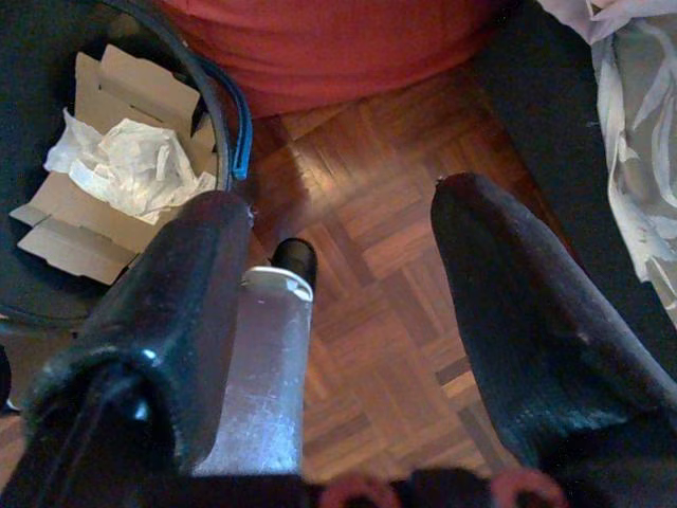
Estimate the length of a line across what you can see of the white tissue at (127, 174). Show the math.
Actual size ≈ 10.7 cm
Opposite edges: (114, 207), (148, 126)
Apparent size = √((148 - 114)² + (207 - 126)²) = 88 px
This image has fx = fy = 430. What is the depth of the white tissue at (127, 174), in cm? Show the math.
Depth = focal length × actual size / apparent size = 430 × 10.7 / 88 = 52.3 cm
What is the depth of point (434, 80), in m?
0.606
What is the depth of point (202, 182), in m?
0.490
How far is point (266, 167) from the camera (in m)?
0.640
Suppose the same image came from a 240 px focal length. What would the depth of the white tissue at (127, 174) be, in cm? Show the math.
Depth = focal length × actual size / apparent size = 240 × 10.7 / 88 = 29.2 cm
